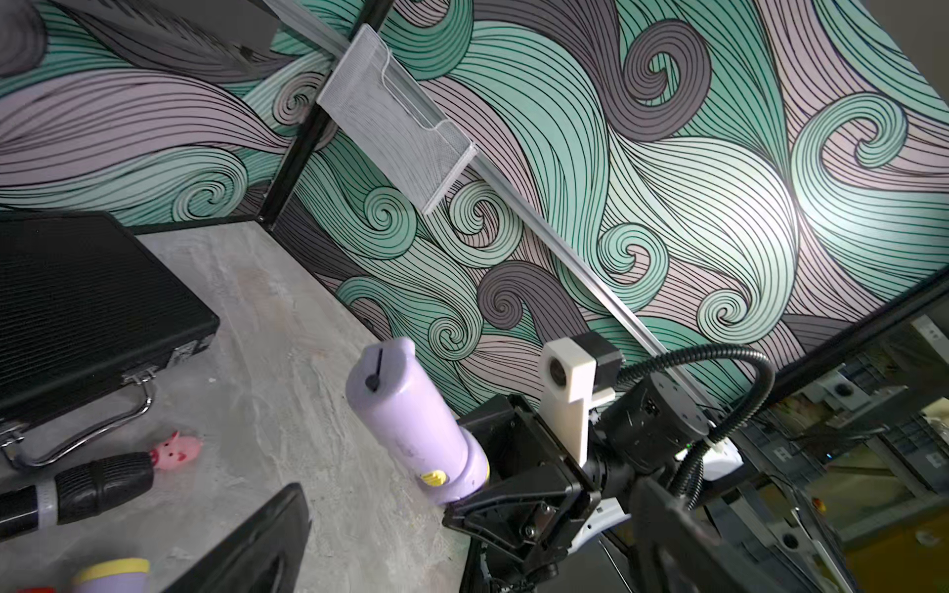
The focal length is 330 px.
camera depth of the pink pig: 0.349 m
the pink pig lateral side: Left
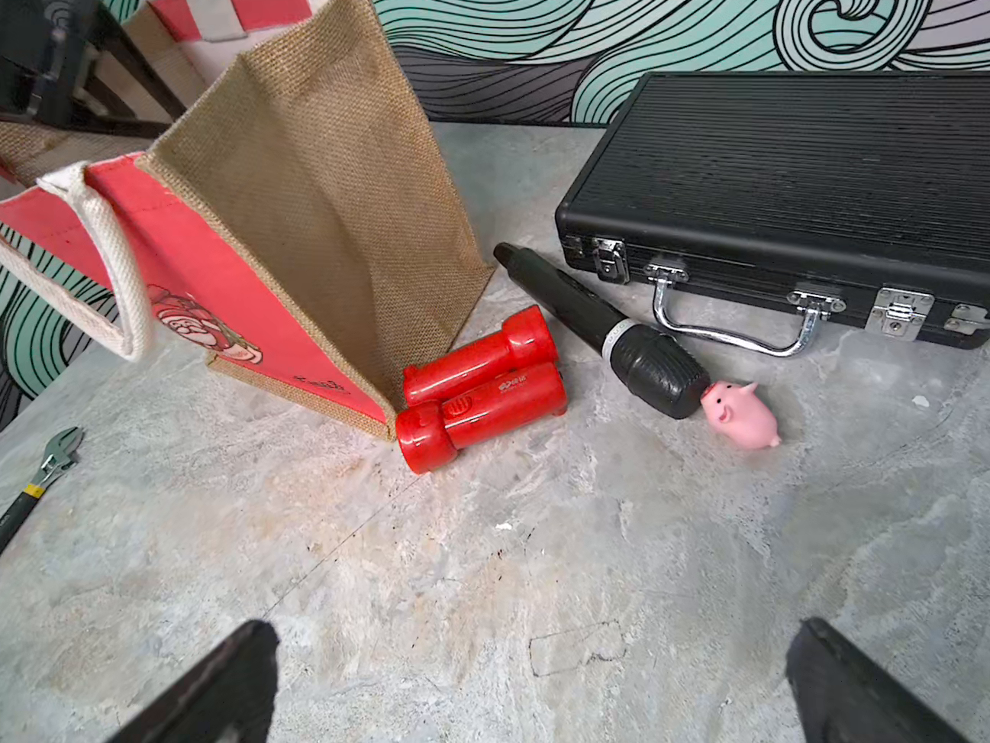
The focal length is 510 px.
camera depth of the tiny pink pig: 0.315 m
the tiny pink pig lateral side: Right
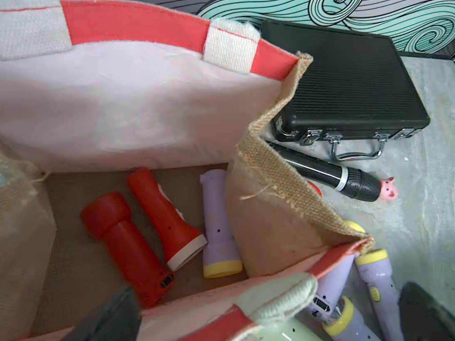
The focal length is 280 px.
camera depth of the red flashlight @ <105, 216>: 0.299 m
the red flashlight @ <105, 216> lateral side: Left
